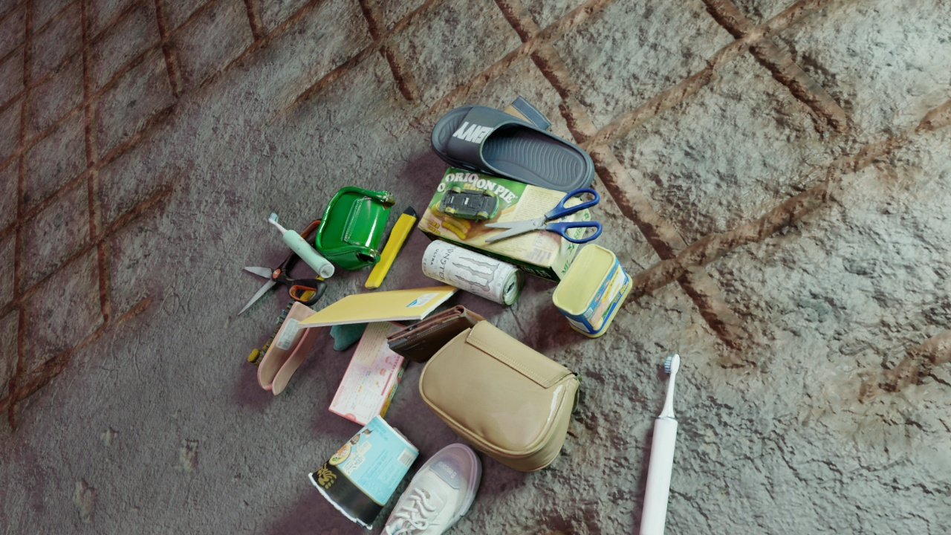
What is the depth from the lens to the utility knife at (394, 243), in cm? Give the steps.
Opposite edges: (413, 209), (367, 289)
True size across the line of sight ≈ 15.0 cm
Size in pixels = √((413 − 367)² + (289 − 209)²) = 92 px
Focal length ≈ 680 px
Distance = focal length × true size / size in pixels = 680 × 15.0 / 92 = 110.9 cm
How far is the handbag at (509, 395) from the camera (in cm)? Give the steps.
Opposite edges: (427, 361), (565, 440)
True size across the line of sight ≈ 20.5 cm
Size in pixels = √((565 − 427)² + (440 − 361)²) = 159 px
Distance = focal length × true size / size in pixels = 680 × 20.5 / 159 = 87.7 cm
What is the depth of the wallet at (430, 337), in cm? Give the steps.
Opposite edges: (398, 354), (478, 314)
True size across the line of sight ≈ 12.5 cm
Size in pixels = √((478 − 398)² + (354 − 314)²) = 89 px
Distance = focal length × true size / size in pixels = 680 × 12.5 / 89 = 95.5 cm
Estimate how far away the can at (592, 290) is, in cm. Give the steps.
Opposite edges: (614, 254), (571, 326)
True size across the line of sight ≈ 11.0 cm
Size in pixels = √((614 − 571)² + (326 − 254)²) = 84 px
Distance = focal length × true size / size in pixels = 680 × 11.0 / 84 = 89.0 cm
